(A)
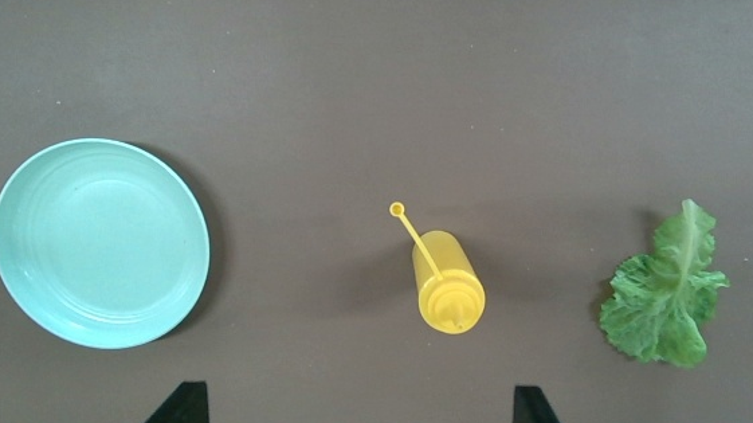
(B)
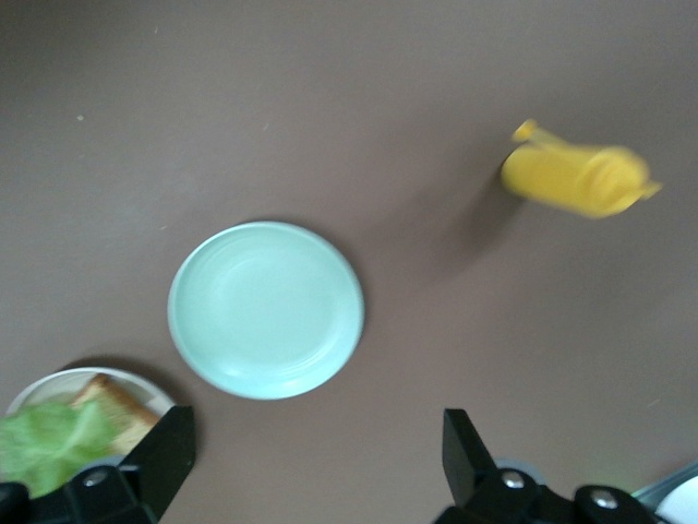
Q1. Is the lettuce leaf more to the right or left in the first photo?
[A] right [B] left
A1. A

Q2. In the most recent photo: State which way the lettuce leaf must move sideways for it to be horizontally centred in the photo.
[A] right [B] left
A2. A

